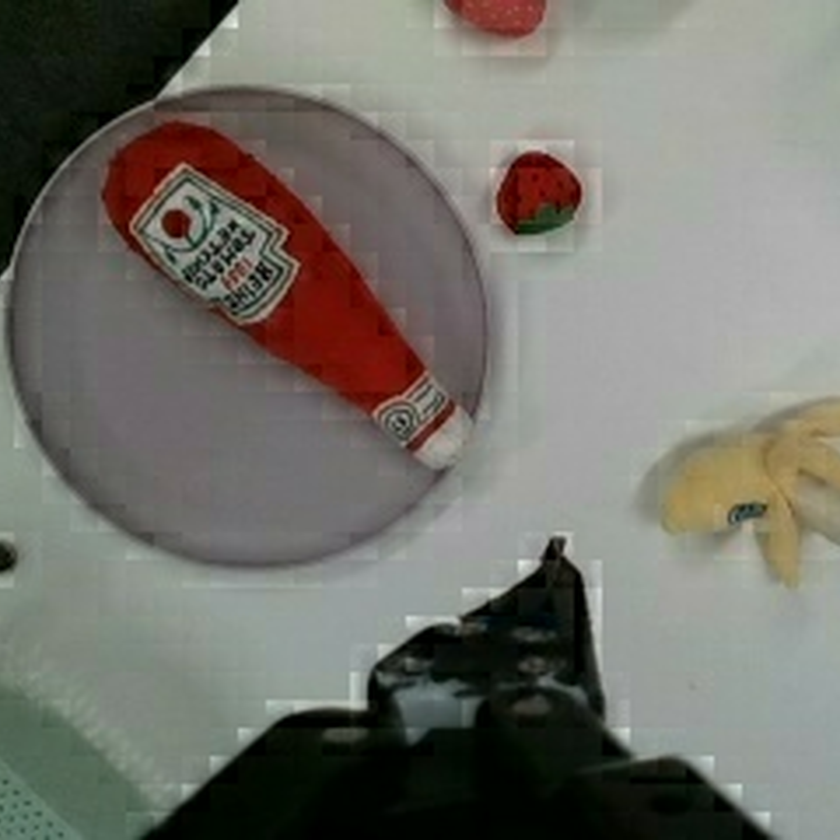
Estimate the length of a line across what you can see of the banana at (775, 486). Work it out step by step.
Real size ≈ 7.8 cm
Edges: (755, 425), (801, 561)
Size in pixels = √((801 − 755)² + (561 − 425)²) = 144 px
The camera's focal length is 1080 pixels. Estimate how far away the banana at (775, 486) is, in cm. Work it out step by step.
Distance = focal length × real size / size in pixels = 1080 × 7.8 / 144 = 58.5 cm
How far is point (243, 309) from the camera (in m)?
0.526
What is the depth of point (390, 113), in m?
0.579
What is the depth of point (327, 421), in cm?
57.8
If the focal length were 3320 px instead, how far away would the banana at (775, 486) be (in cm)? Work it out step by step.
Distance = focal length × real size / size in pixels = 3320 × 7.8 / 144 = 179.8 cm
